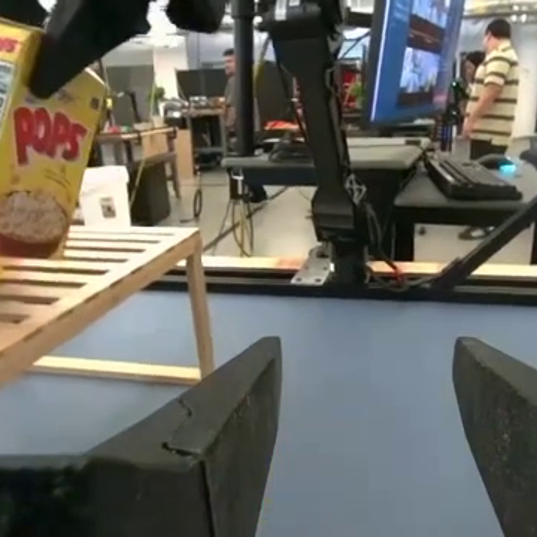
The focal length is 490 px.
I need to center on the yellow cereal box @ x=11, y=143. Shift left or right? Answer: Left.
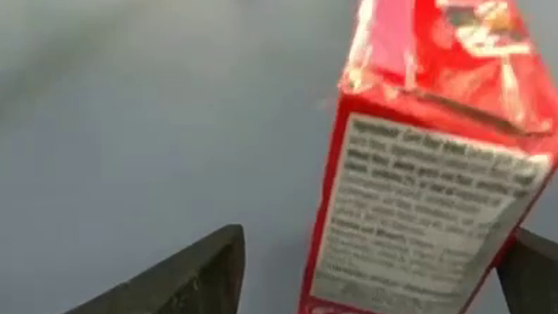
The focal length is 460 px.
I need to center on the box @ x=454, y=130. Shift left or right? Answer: Right.
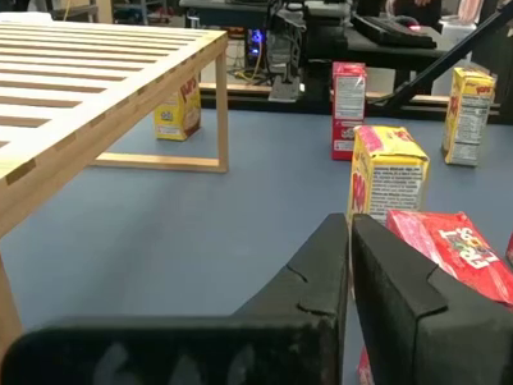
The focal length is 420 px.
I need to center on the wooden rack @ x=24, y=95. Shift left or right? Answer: Left.
